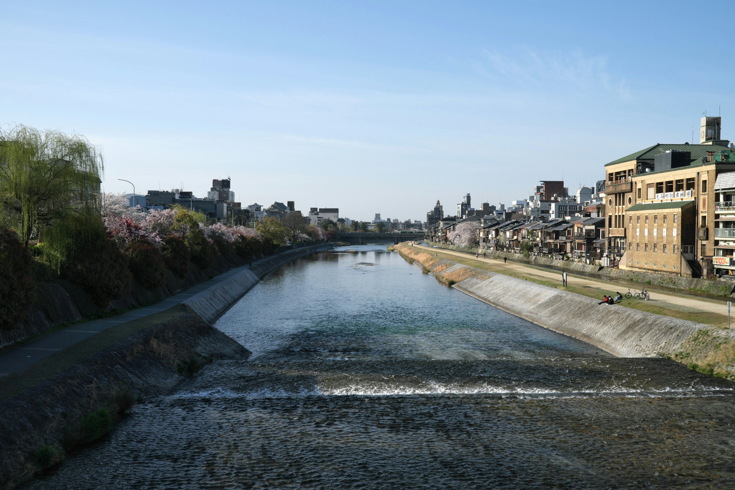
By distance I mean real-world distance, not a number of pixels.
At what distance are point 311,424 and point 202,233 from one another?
158ft

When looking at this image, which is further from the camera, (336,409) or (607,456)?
(336,409)

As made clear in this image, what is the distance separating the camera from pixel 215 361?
102ft

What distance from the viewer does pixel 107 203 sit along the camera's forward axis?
53.1m

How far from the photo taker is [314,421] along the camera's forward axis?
21234 mm

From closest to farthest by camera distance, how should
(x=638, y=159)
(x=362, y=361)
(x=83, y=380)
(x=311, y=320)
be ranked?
(x=83, y=380) < (x=362, y=361) < (x=311, y=320) < (x=638, y=159)

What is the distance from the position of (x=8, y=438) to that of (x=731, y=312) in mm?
41315

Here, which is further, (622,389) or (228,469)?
(622,389)

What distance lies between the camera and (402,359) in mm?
30734

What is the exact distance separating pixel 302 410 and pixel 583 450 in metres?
11.6

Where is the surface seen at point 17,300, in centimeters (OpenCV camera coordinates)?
(-1703, 269, 2441)

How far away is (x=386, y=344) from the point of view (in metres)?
34.8

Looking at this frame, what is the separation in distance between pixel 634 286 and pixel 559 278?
889 cm

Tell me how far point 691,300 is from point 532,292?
1505cm

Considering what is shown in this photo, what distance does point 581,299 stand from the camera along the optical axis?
44219 mm

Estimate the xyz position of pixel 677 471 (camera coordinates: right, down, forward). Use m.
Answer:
(10.53, 7.69, 17.02)

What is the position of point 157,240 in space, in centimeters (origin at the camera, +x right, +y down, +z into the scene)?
(-2122, -49, 5066)

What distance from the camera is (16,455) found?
16.0m

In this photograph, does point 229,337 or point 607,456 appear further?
point 229,337

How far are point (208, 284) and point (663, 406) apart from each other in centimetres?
4720

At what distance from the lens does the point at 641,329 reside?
33750 mm

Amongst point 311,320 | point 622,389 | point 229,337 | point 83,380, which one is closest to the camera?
point 83,380

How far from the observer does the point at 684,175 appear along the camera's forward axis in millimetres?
58844
